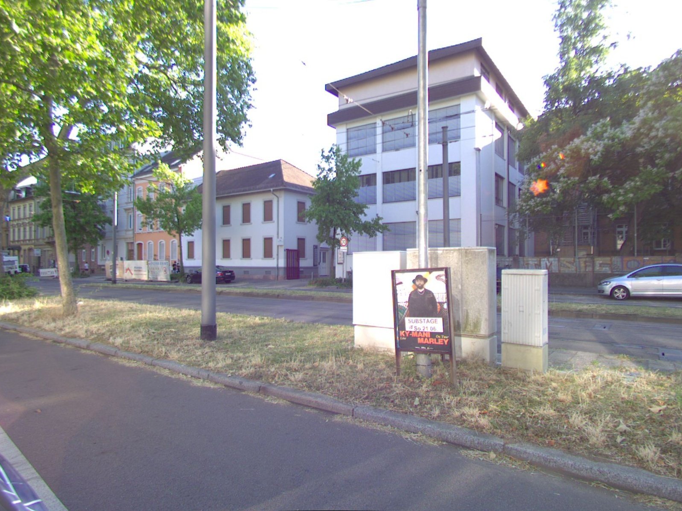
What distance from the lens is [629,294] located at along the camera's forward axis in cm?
1846

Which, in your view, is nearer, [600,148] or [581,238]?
[600,148]

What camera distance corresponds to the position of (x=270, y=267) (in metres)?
37.6

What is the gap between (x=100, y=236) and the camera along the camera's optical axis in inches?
1984

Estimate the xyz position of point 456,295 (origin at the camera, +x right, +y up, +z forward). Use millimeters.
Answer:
(1181, -399, 4382)

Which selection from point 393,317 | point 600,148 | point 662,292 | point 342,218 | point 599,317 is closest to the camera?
point 393,317

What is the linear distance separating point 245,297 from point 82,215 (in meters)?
37.1

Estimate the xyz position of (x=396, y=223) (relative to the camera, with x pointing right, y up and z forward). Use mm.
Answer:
(4028, 2231, 30882)

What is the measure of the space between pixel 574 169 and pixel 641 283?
778 centimetres

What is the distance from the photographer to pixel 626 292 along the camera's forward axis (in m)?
18.5

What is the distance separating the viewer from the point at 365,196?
106 feet

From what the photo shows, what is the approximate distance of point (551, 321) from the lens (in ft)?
16.7

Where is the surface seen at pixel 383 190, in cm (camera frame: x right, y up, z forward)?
(312, 465, 3147)

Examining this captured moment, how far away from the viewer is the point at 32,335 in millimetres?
8659

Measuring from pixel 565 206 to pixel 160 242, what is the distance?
40.1 m

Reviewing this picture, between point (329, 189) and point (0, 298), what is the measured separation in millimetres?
17420

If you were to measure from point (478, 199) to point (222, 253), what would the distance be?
24831 mm

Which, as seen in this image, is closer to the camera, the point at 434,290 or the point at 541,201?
the point at 434,290

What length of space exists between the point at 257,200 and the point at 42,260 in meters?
47.7

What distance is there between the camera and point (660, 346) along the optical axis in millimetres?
7865

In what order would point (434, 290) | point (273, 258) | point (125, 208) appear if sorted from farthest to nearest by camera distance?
point (125, 208)
point (273, 258)
point (434, 290)

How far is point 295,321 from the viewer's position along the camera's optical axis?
11.3m
